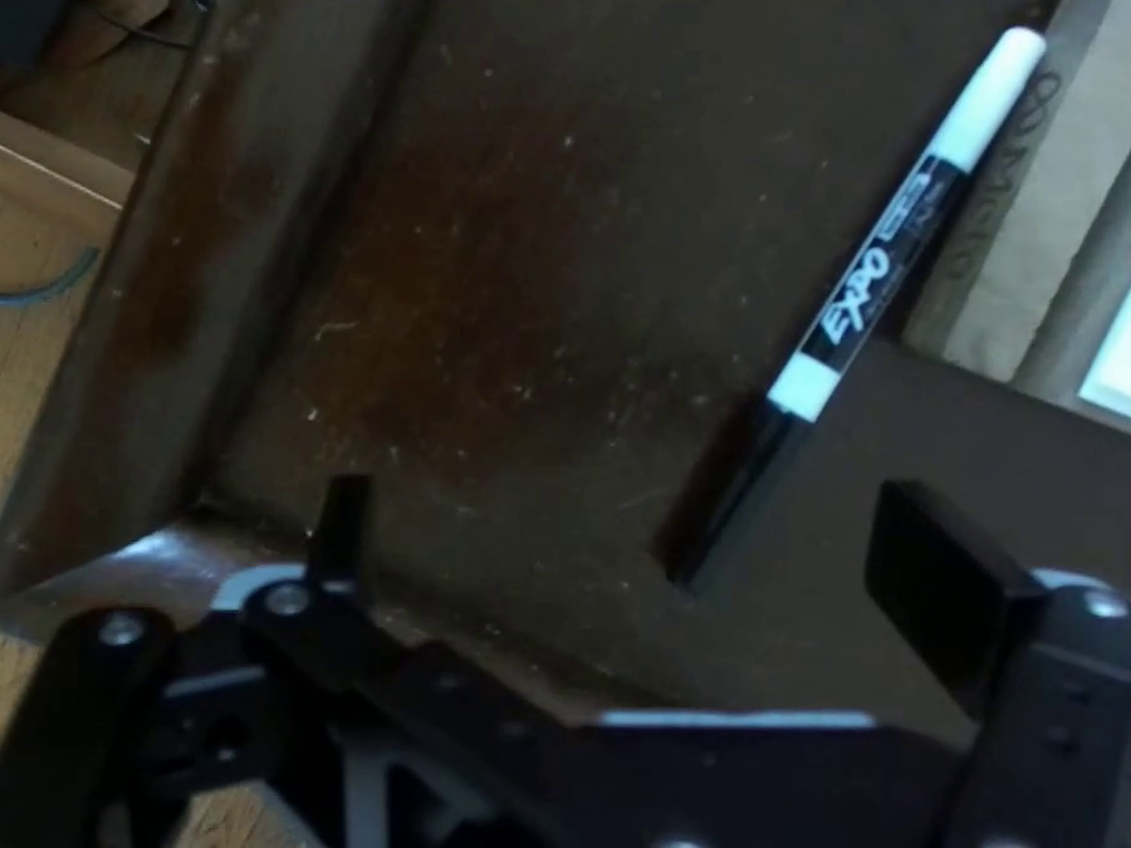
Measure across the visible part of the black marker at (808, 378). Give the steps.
True span ≈ 13.7 cm
Opposite edges: (676, 580), (1035, 33)
Span in pixels = √((1035 − 676)² + (580 − 33)²) = 654 px
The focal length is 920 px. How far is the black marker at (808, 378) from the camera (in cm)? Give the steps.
Distance from the camera = focal length × true span / span in pixels = 920 × 13.7 / 654 = 19.3 cm
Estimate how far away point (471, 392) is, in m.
0.207
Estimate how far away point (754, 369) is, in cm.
20.8
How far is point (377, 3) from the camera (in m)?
0.179
